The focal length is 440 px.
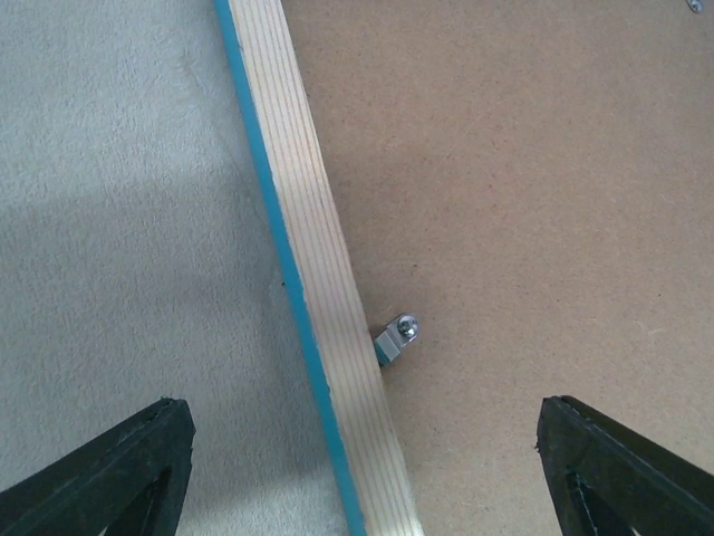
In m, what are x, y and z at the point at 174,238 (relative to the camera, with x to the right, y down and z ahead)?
(-0.051, -0.009, 0.121)

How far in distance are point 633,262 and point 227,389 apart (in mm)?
158

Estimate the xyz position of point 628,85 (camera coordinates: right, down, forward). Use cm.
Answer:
(11.7, -8.0, 18.7)

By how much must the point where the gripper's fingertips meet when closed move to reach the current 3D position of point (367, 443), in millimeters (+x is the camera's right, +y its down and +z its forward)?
(1, 13, 23)

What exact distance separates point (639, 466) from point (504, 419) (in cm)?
8.1

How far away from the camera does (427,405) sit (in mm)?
132

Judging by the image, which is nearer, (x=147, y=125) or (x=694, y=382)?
(x=147, y=125)

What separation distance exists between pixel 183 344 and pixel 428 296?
2.94 inches

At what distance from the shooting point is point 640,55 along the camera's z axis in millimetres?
193

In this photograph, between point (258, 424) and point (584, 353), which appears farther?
point (584, 353)

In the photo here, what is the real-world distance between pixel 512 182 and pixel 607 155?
0.167 ft

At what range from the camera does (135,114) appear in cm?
12.3

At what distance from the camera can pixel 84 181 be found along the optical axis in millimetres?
116

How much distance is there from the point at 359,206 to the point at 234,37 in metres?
0.061

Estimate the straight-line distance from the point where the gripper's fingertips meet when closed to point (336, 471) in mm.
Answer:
36

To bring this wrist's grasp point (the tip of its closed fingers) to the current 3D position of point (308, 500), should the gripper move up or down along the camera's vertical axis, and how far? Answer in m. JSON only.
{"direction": "down", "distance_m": 0.030}

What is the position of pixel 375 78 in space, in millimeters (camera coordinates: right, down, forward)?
(6, -65, 149)

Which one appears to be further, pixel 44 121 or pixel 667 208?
pixel 667 208

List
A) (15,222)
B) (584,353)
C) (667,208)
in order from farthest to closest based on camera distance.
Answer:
(667,208), (584,353), (15,222)

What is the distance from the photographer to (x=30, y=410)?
0.104m

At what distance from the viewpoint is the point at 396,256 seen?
140mm

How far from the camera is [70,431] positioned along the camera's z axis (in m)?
0.106

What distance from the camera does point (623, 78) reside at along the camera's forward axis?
0.186 m

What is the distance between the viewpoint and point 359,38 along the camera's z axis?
149mm

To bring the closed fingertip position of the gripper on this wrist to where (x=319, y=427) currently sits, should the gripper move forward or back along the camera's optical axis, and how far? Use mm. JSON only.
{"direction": "forward", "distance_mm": 29}

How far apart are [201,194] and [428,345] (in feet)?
0.269

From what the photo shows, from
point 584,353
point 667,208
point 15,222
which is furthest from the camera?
point 667,208
